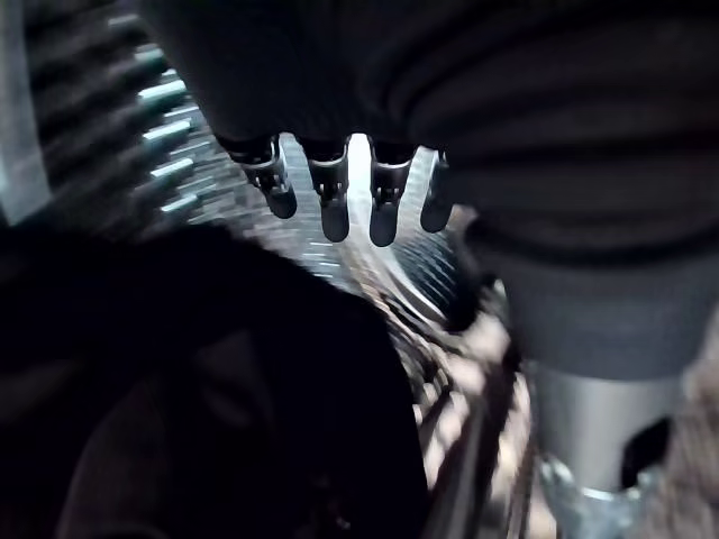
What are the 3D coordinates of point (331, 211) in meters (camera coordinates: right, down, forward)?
(-0.016, -0.037, 0.163)

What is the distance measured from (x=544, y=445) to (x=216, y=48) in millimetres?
114

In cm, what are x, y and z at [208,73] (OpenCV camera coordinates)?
(-3.1, -4.3, 7.0)

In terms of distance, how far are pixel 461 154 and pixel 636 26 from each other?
0.027 metres

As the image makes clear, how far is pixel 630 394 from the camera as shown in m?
0.070

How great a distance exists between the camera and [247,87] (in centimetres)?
7.1

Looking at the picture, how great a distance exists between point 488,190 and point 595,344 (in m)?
0.035

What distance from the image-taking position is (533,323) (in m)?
0.073

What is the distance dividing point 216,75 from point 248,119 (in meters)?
0.012

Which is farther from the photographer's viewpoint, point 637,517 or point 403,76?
point 637,517

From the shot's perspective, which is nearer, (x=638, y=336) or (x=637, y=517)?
(x=638, y=336)

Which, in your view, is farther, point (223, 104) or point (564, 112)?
point (223, 104)

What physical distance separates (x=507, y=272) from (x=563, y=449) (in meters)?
0.049

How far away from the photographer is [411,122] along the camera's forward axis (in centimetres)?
6.5

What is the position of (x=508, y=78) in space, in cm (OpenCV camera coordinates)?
(1.9, -2.9, 4.7)

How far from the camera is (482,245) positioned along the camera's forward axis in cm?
7.2

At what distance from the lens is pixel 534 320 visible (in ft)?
0.238

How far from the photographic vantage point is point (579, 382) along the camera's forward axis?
7.3 centimetres

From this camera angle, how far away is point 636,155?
4.5 centimetres

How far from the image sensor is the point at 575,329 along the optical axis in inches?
2.62

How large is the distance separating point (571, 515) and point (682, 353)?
55 millimetres
